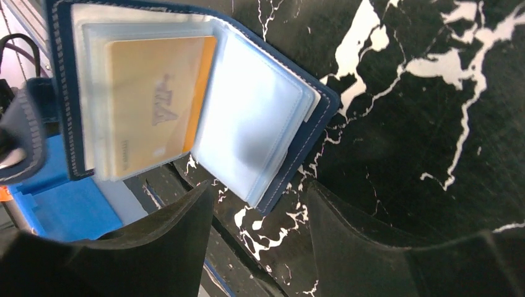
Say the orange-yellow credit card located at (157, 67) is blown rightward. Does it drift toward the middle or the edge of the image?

the middle

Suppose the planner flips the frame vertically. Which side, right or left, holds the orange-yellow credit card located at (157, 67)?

left

